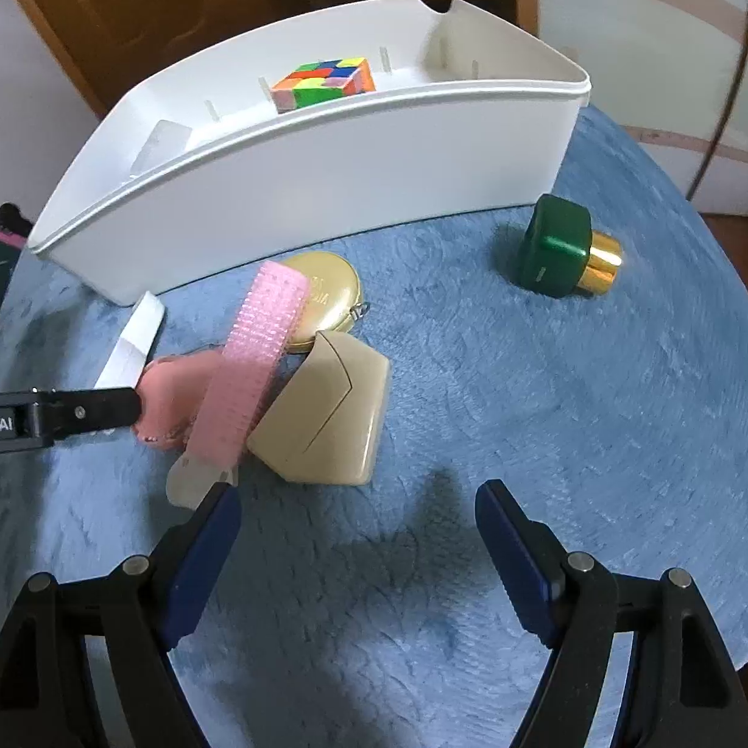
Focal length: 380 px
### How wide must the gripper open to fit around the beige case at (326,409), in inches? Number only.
1.6

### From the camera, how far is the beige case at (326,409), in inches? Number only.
5.4

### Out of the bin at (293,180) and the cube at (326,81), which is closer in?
bin

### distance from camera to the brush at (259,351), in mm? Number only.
142

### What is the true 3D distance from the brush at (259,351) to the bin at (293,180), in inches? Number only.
3.2

